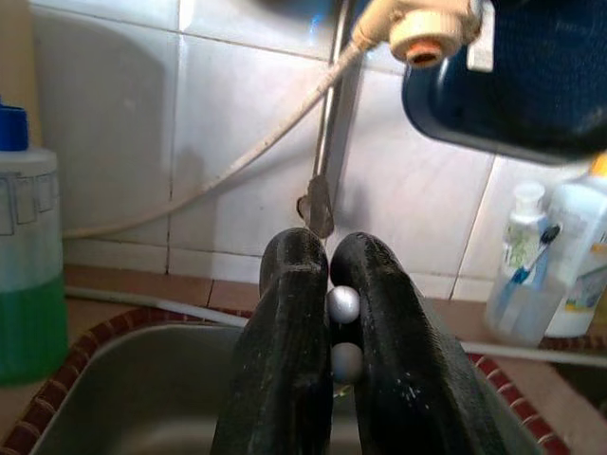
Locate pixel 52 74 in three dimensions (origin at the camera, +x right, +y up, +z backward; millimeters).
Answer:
(-256, 154, -381)

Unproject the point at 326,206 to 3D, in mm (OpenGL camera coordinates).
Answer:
(21, 21, -388)

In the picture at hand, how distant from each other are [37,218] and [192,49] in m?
0.23

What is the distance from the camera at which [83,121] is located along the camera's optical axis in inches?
15.72

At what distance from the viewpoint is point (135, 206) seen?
0.43m

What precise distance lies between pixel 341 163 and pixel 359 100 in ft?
0.24

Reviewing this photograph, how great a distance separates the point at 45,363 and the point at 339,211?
0.32 meters

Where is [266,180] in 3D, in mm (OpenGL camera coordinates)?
(-45, 53, -443)

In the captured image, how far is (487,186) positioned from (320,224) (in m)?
0.24

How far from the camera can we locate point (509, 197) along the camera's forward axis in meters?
0.49

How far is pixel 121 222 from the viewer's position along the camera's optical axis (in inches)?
17.12

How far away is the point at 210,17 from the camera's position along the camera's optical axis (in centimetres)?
38.5

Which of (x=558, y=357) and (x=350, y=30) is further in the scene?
(x=558, y=357)

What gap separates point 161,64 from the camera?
0.39 metres

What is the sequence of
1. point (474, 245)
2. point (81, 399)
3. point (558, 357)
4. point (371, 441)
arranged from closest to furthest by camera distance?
point (371, 441)
point (81, 399)
point (558, 357)
point (474, 245)

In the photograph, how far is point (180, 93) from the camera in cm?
40.2

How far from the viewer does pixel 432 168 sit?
46.4cm

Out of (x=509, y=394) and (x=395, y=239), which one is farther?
(x=395, y=239)

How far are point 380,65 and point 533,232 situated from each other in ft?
0.79

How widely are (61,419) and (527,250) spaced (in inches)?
17.65

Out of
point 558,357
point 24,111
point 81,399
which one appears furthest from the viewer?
point 558,357

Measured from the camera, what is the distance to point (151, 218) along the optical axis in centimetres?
43.6

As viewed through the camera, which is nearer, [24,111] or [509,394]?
[24,111]
